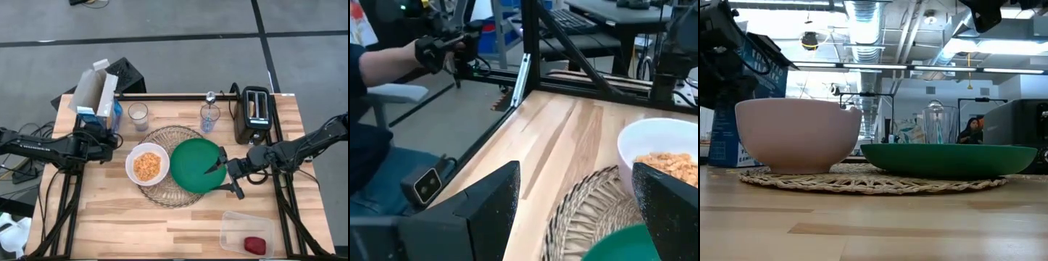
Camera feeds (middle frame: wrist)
Q1. How far are the tips of the gripper jaws from the bowl seen at (690, 163)? Reply in plain English.
A1. roughly 34.9 centimetres

